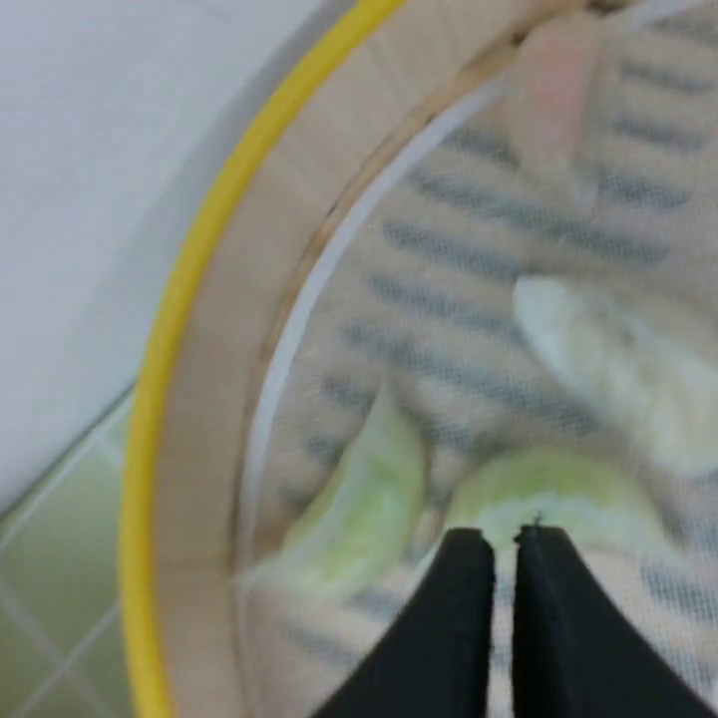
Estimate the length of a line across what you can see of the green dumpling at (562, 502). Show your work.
Physical size ≈ 4.6 cm
Endpoints: (451, 499), (654, 505)
Apparent size = sqrt((654 - 451)^2 + (505 - 499)^2) = 203 px
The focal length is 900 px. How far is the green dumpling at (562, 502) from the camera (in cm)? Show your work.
Depth = focal length * physical size / apparent size = 900 * 4.6 / 203 = 20.4 cm
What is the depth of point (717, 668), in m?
0.195
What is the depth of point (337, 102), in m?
0.196
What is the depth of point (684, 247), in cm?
21.2
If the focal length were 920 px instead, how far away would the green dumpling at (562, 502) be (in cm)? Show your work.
Depth = focal length * physical size / apparent size = 920 * 4.6 / 203 = 20.8 cm
